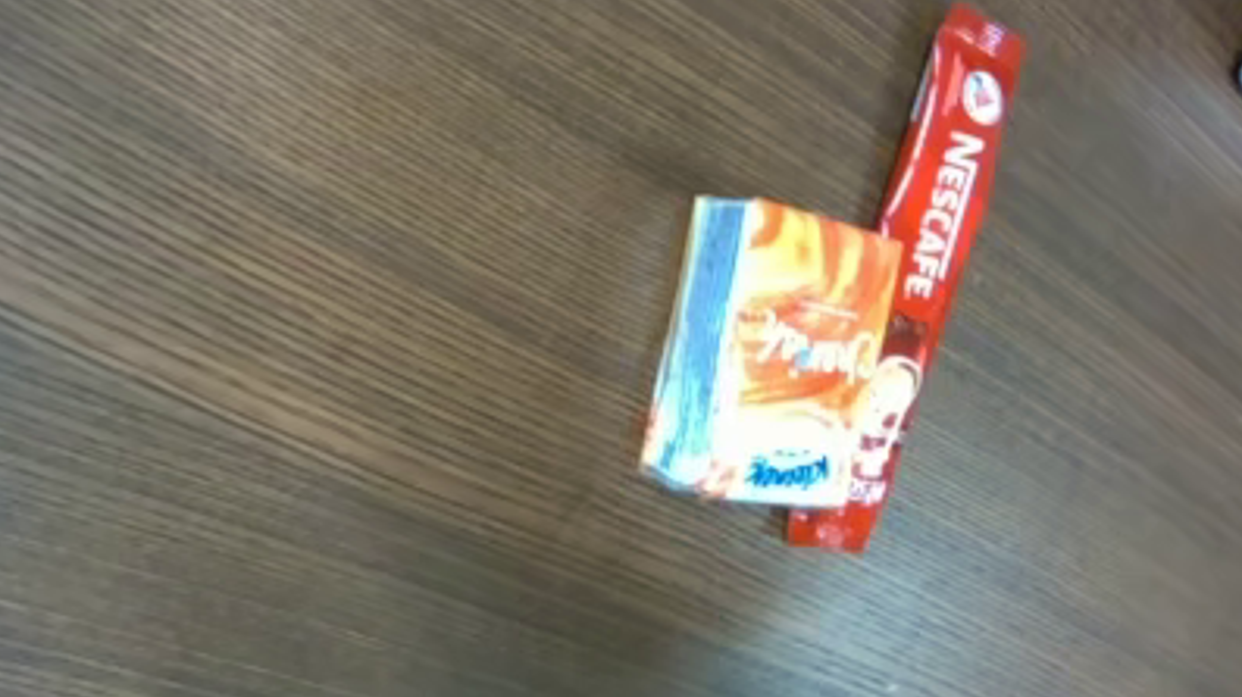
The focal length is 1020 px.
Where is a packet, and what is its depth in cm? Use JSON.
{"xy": [940, 185], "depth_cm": 28.4}
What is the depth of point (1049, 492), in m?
0.337
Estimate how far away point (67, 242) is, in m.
0.213
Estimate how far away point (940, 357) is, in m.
0.309
